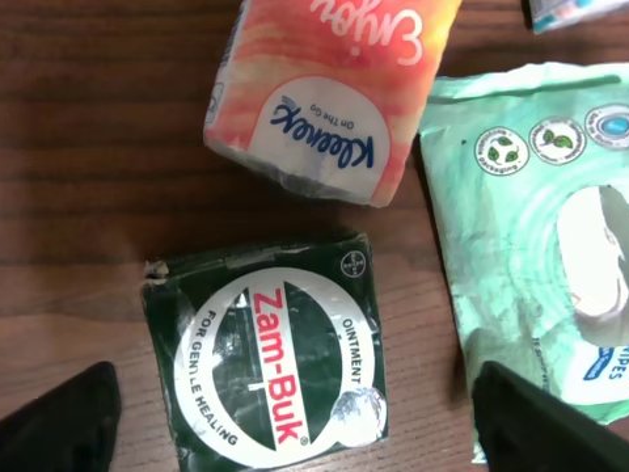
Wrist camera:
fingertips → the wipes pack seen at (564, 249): 8 centimeters
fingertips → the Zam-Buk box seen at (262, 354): 2 centimeters
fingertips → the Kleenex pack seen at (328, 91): 7 centimeters
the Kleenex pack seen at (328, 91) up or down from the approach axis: up
